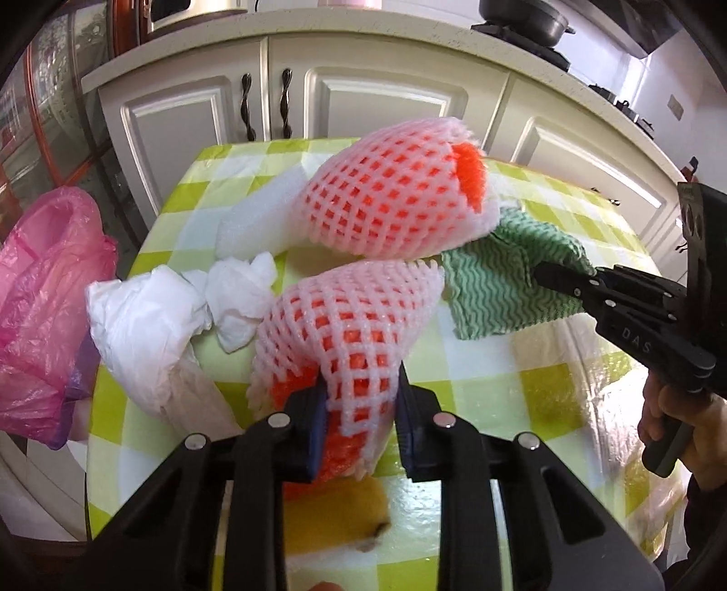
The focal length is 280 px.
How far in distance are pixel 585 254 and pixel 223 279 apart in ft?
0.778

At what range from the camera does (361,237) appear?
0.487 ft

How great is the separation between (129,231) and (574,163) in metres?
1.226

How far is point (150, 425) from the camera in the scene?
0.129 metres

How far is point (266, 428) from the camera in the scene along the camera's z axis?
0.073 metres

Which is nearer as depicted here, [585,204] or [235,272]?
[235,272]

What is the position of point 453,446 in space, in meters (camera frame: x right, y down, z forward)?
(0.025, 0.040, 0.066)

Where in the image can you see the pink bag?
(46, 309)

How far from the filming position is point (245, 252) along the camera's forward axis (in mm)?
184

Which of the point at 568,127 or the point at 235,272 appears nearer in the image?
the point at 235,272

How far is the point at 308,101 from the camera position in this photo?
0.360m

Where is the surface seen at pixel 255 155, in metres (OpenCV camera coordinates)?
(-0.138, -0.185, 0.308)

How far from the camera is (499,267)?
191mm

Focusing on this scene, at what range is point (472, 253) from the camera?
0.669 ft

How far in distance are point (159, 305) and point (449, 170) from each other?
16.3 cm

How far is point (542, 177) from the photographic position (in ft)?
1.253

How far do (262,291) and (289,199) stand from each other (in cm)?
6.7

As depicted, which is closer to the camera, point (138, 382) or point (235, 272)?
point (138, 382)
